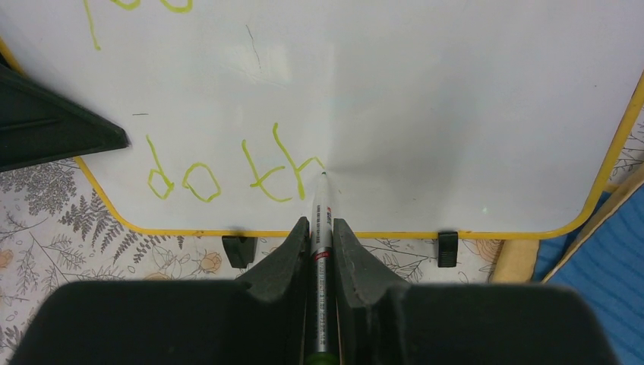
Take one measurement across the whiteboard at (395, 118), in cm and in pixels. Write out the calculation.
True span ≈ 30.4 cm
Endpoints: (106, 118), (620, 118)
Apparent span = 620 − 106 = 514 px
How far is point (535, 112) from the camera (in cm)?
17.5
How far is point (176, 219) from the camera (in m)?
0.264
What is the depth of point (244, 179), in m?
0.229
